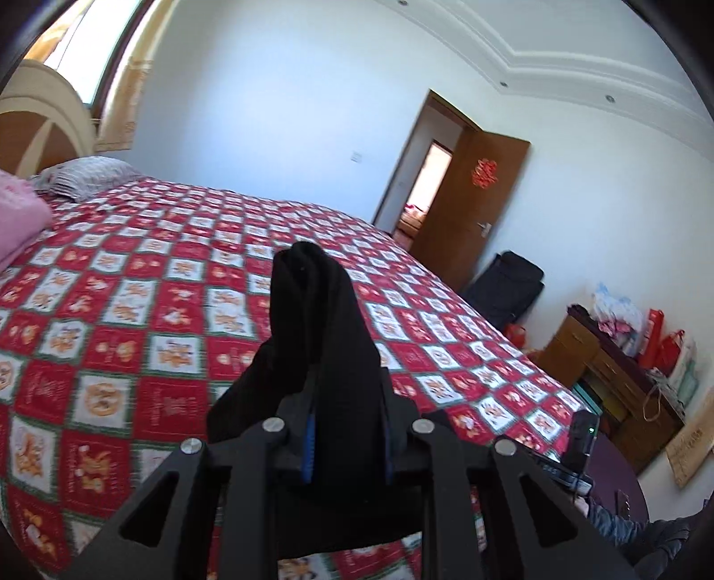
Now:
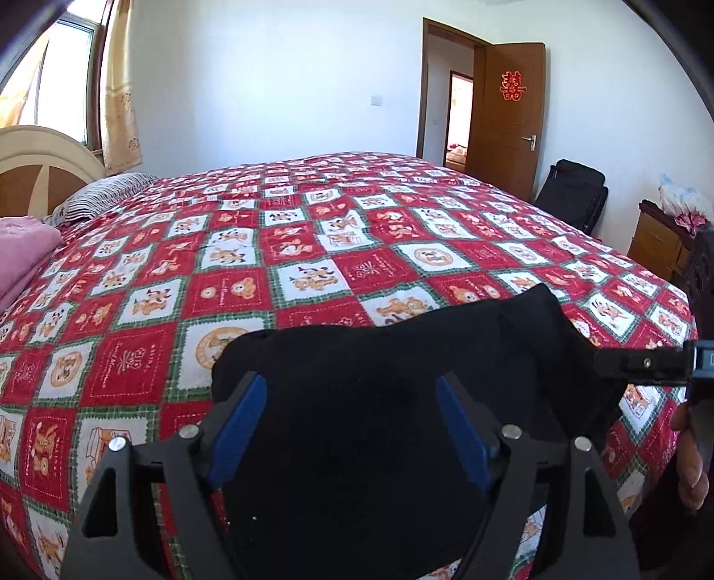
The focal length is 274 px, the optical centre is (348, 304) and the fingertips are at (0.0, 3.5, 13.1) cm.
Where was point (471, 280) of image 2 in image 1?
[399, 380]
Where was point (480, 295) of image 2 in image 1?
[403, 393]
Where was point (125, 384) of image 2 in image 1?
[175, 425]
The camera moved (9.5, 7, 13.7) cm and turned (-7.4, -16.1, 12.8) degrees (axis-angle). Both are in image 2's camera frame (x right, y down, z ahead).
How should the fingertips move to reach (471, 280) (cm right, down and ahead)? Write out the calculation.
Match in image 1: (399, 380)
Lens distortion: too large to triangulate
Depth by eye ≈ 30.7 cm
Right of the camera ≈ 14.9 cm
Down from the camera ≈ -2.9 cm
From the fingertips = (right, down, depth) - fingertips = (14.9, -2.9, 30.7) - (0.0, 3.5, 13.1) = (14.9, -6.4, 17.6) cm
Between the fingers? no
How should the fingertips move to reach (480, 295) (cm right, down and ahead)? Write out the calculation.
Match in image 1: (403, 393)
Lens distortion: too large to triangulate
Depth by eye ≈ 28.3 cm
Right of the camera ≈ 14.9 cm
Down from the camera ≈ -1.0 cm
From the fingertips = (right, down, depth) - fingertips = (14.9, -1.0, 28.3) - (0.0, 3.5, 13.1) = (14.9, -4.5, 15.2) cm
Between the fingers? no
